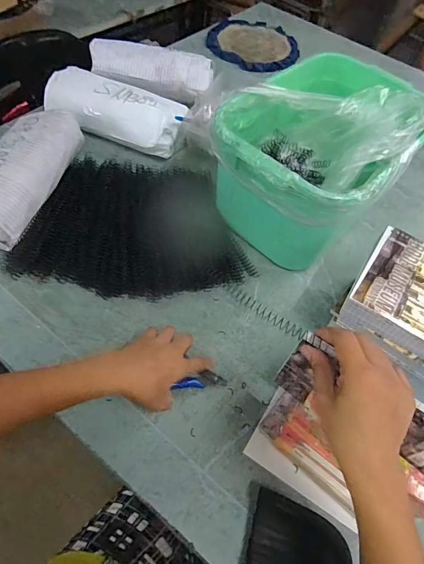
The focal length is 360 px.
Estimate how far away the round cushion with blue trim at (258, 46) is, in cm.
100.9
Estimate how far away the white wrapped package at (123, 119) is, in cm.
71.5
